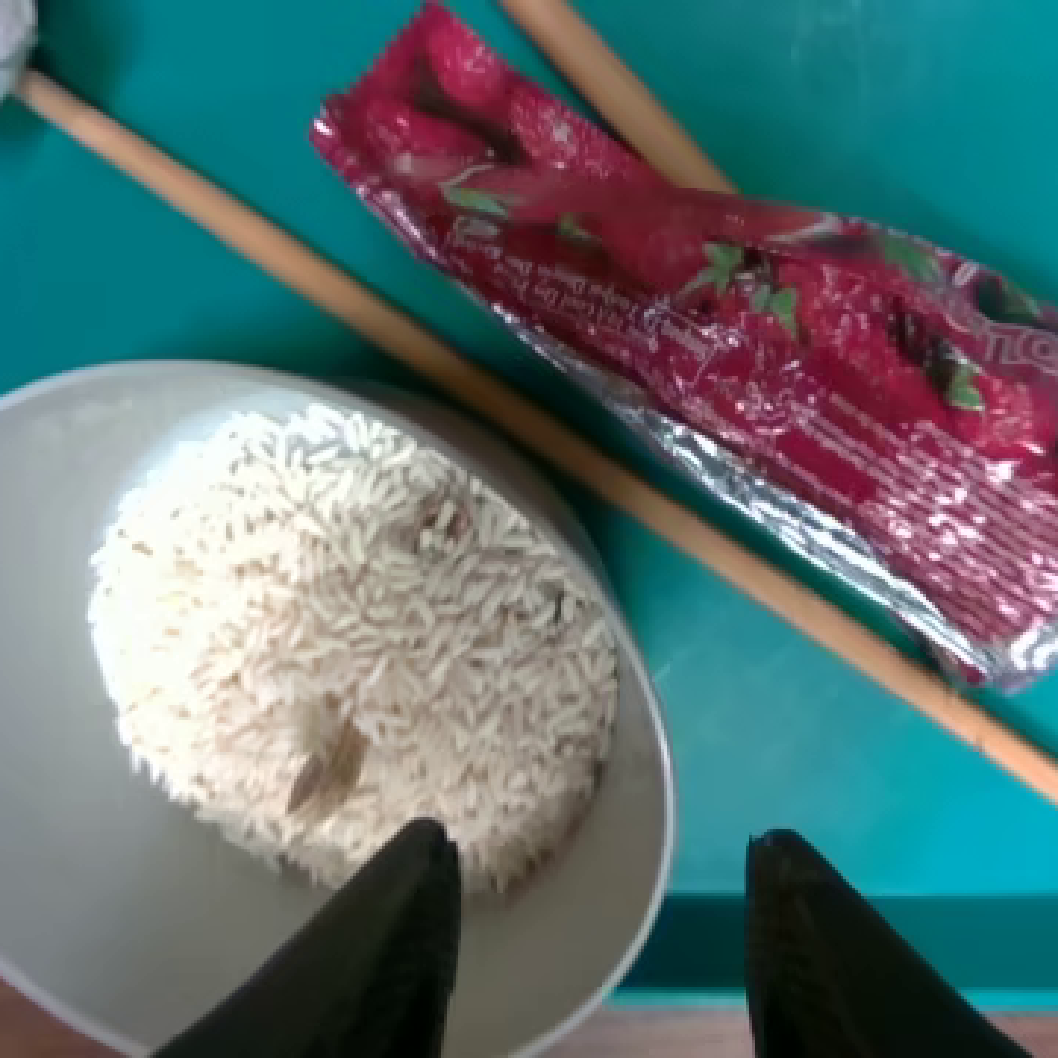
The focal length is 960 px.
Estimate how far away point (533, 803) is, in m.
0.163
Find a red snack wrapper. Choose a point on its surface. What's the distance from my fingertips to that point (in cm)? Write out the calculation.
Where the fingertips would meet: pixel (596, 869), depth ≈ 9.5 cm
Red snack wrapper: pixel (959, 451), depth ≈ 12.7 cm
Forward = object depth - fingertip depth = 12.7 - 9.5 = 3.2 cm
Right of the fingertips ≈ 4.8 cm
Down from the fingertips ≈ -4.4 cm
Straight-line distance = √(forward² + right² + down²) = √(3.2² + 4.8² + (-4.4)²) = 7.3 cm
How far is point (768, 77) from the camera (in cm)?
13.7
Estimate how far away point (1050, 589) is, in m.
0.132
